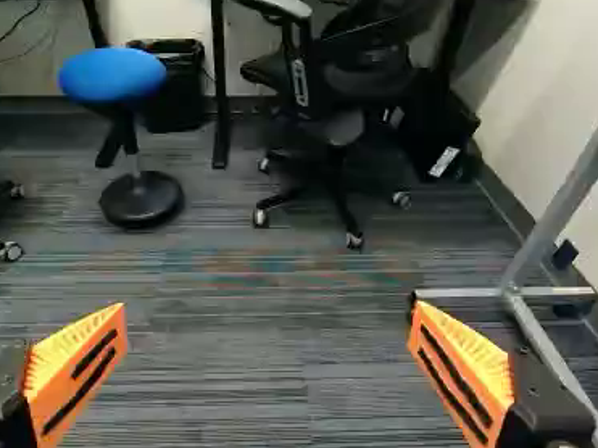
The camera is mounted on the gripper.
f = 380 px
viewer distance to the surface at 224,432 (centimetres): 91.0
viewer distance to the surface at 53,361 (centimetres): 12.3
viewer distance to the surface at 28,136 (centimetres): 186.5
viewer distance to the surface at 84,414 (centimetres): 89.9
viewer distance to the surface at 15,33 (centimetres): 180.1
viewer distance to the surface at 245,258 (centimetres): 135.4
